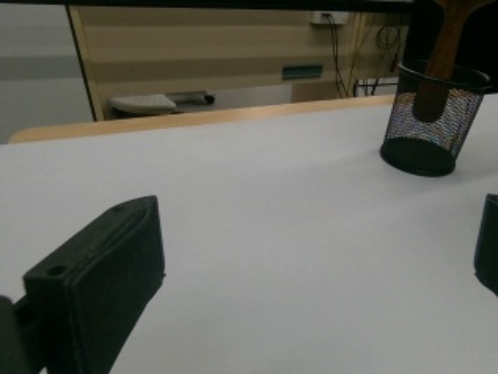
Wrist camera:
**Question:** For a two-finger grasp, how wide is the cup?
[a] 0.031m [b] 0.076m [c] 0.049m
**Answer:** b

